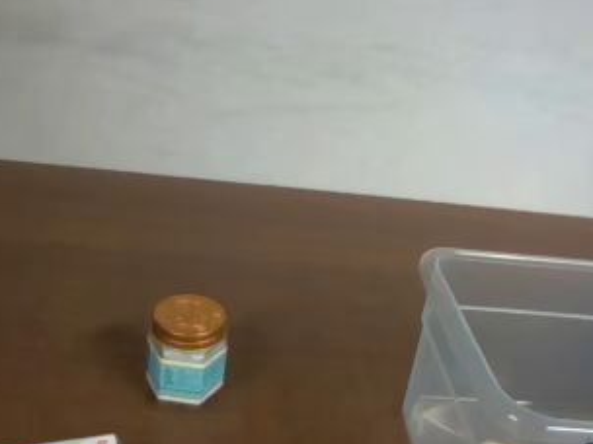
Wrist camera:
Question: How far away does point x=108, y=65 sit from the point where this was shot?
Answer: Around 57.9 cm.

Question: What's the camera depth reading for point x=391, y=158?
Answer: Around 64.3 cm.

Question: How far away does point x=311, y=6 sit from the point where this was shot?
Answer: Around 57.3 cm.

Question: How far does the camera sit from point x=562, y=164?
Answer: Around 66.1 cm.

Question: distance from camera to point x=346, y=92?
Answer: Around 61.0 cm.

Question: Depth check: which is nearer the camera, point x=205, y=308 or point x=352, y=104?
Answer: Point x=205, y=308.

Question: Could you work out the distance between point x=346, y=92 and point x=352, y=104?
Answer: Around 1.3 cm.

